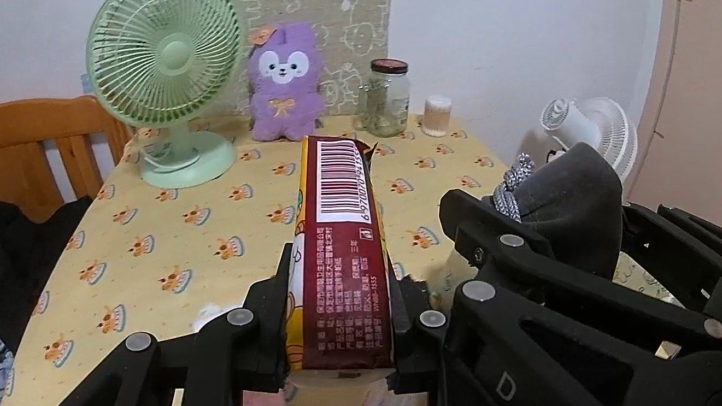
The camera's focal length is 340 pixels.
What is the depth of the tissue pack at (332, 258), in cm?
8.6
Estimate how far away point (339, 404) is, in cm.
22.3
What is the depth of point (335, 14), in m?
0.629
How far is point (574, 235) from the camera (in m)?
0.087
